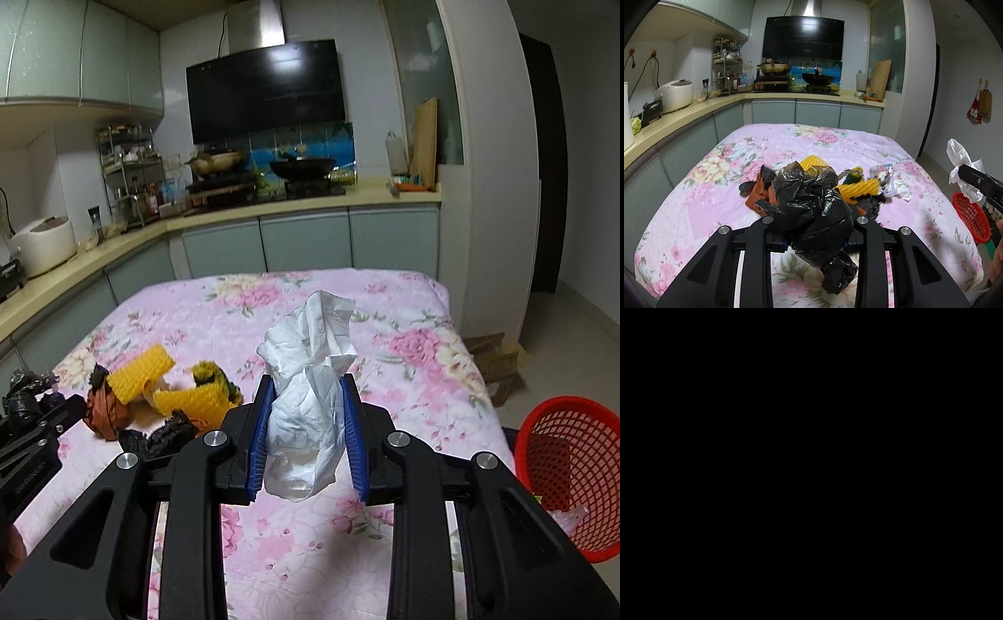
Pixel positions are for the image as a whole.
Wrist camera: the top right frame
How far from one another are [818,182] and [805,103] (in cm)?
108.2

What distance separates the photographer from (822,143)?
453mm

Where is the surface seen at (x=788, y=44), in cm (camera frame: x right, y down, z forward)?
(-25.1, -116.0, 116.0)

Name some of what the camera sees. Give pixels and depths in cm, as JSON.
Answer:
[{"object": "flowered pink table cover", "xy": [718, 205], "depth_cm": 20.5}, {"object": "orange scrap", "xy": [760, 192], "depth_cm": 19.6}, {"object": "printed packet", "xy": [883, 180], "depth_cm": 26.5}, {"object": "crumpled black plastic bag", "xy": [814, 213], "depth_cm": 7.1}]

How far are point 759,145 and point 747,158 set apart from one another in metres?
0.075

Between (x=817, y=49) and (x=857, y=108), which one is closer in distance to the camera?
(x=857, y=108)

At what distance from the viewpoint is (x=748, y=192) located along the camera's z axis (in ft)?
0.779

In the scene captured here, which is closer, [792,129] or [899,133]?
[792,129]

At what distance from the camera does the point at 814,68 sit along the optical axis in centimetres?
140.8

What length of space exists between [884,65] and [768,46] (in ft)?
3.796

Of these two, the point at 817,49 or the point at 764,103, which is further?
the point at 817,49

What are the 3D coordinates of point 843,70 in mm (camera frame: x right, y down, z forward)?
(338, -979, 1425)

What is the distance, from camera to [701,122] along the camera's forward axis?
540 millimetres

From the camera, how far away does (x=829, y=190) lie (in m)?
0.086

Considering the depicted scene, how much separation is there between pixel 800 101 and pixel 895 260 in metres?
1.141

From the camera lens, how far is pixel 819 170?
0.322 feet

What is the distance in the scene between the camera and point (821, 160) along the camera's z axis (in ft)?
0.803

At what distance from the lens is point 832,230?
6.7 centimetres
